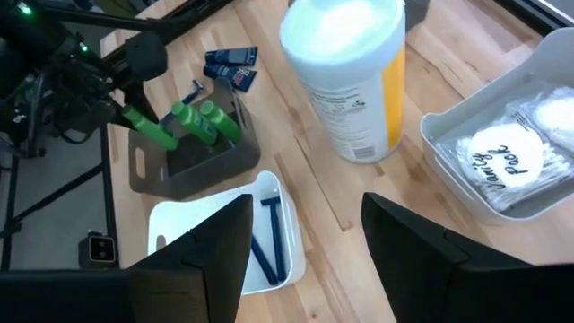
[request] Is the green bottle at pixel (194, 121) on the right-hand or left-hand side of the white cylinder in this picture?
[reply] left
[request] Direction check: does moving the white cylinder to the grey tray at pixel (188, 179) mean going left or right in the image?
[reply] left
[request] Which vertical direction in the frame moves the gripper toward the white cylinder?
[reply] up
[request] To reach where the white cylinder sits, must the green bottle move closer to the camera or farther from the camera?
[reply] closer
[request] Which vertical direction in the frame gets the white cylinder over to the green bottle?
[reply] down
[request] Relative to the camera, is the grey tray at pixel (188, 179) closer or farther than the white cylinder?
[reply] farther
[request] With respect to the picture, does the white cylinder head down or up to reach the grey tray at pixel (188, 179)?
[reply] down
